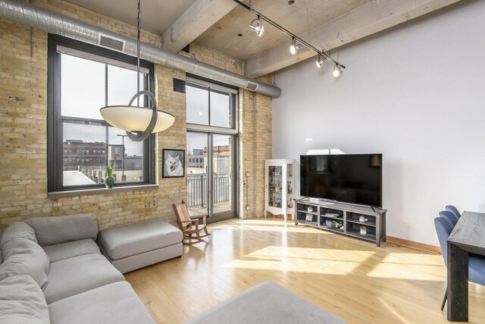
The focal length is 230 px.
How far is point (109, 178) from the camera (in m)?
3.746
